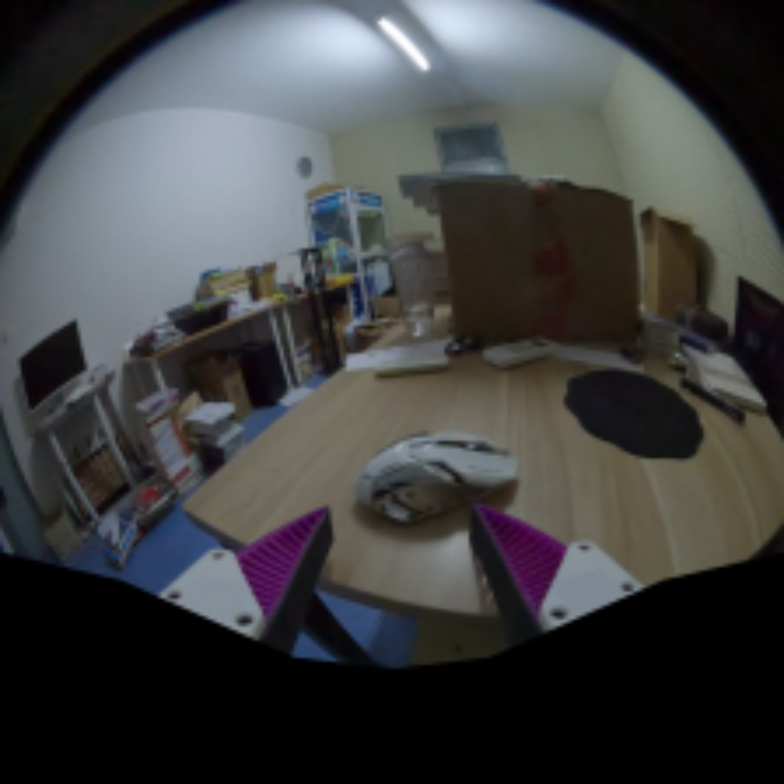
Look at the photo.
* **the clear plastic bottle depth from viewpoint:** 63.3cm
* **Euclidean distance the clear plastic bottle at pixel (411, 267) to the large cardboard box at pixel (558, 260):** 31.4cm
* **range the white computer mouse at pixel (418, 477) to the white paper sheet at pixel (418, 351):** 39.7cm
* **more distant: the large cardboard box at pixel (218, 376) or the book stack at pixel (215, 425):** The large cardboard box
